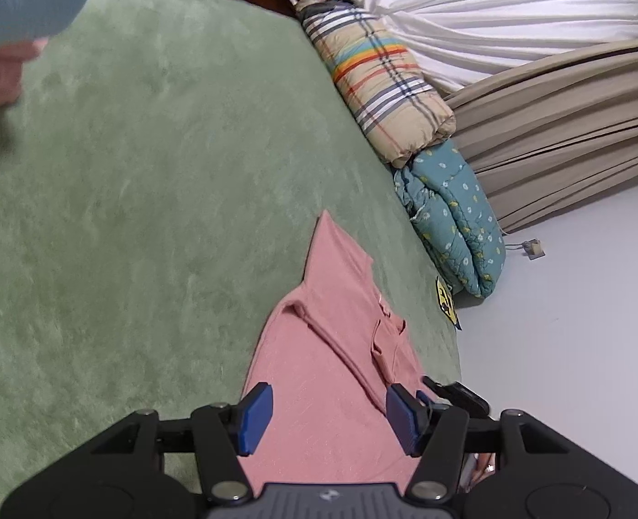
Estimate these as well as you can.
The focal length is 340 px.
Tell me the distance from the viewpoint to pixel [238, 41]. 53.8 centimeters
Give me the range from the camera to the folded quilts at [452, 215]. 133.0 centimeters
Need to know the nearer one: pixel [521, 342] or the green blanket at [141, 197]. the green blanket at [141, 197]
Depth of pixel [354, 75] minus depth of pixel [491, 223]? -35.9 centimeters
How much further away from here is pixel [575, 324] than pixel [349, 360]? 66.1 centimeters
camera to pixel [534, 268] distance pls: 142.9 centimeters
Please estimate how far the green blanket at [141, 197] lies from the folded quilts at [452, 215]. 129.1 centimeters
